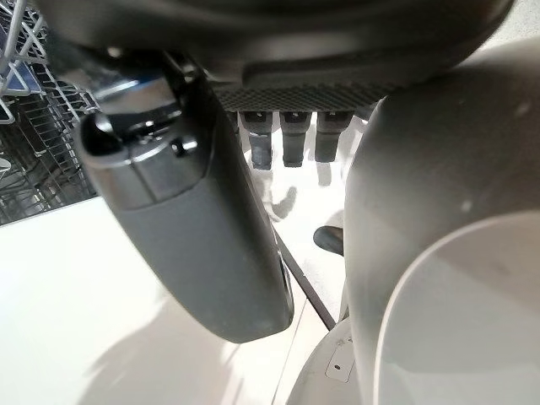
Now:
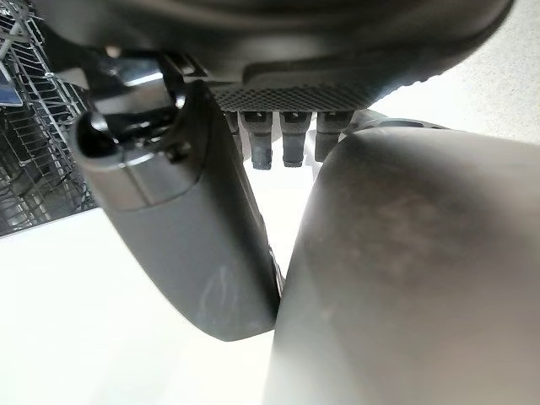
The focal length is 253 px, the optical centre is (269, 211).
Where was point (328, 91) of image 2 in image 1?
on the gripper
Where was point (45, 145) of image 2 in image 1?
[60, 135]
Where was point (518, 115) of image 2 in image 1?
hidden
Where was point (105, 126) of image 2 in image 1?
moved
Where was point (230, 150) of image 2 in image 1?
on the gripper
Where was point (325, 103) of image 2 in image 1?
on the gripper
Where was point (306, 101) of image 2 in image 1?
on the gripper
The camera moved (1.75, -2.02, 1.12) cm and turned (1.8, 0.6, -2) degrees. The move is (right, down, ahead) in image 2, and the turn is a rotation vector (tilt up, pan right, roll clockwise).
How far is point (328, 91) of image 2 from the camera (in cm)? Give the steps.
Same point in image 1: it moves with the camera, so can't triangulate
Depth by eye: about 7.1 cm
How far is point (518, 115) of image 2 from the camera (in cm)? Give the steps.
Same point in image 1: hidden, so can't triangulate
Depth by eye: about 59.2 cm
